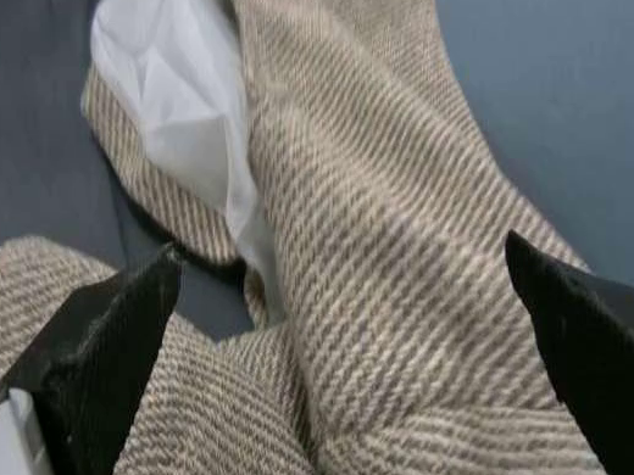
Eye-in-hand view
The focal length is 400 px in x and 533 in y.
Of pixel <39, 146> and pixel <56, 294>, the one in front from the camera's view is pixel <56, 294>.
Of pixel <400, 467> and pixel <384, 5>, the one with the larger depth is pixel <384, 5>.
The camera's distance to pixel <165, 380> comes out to 151 mm.
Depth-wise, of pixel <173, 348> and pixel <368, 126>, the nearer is pixel <173, 348>.
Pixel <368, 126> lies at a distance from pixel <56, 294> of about 181 mm.
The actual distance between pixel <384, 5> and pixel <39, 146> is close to 258 mm.
